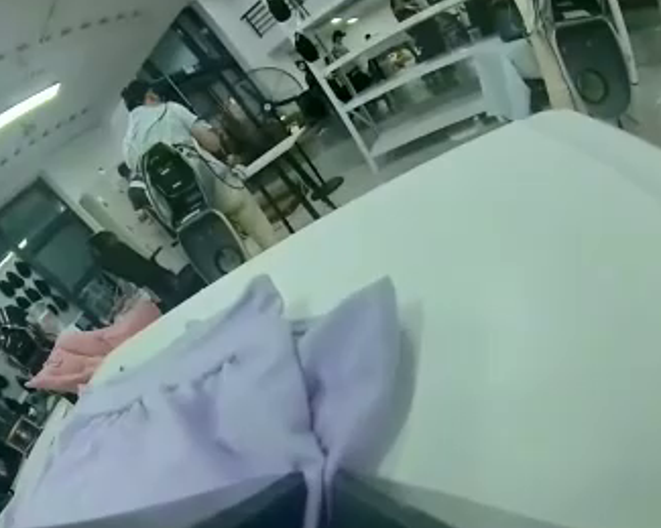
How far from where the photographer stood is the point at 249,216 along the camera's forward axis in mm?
1711

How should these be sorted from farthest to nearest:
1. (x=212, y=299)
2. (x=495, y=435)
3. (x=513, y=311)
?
1. (x=212, y=299)
2. (x=513, y=311)
3. (x=495, y=435)

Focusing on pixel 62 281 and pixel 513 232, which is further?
pixel 62 281

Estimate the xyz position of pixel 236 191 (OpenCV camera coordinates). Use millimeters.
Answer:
(-503, -403, 1653)

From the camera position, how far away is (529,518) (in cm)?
6.7

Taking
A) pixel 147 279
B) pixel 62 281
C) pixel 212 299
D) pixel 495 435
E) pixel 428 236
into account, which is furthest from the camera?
pixel 62 281

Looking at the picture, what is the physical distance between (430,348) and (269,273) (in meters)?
0.207

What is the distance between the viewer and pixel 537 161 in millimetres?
194

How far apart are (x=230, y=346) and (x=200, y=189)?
4.828 feet

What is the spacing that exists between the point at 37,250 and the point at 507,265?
4916 mm

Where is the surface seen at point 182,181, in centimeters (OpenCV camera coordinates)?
(-70.0, -41.4, 140.1)

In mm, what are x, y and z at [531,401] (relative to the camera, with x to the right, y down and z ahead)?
(70, 44, 87)

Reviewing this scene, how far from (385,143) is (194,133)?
77.64 inches

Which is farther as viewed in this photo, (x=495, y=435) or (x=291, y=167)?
(x=291, y=167)

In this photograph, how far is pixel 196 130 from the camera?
1.453 metres

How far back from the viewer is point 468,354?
0.381ft

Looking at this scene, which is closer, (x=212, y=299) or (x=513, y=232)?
(x=513, y=232)

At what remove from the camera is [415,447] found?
97 millimetres

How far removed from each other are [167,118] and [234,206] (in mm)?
559

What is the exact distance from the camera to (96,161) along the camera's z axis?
3.786 metres

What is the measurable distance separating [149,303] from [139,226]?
233.0 centimetres

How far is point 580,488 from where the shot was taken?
2.28 inches

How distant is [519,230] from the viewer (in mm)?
155
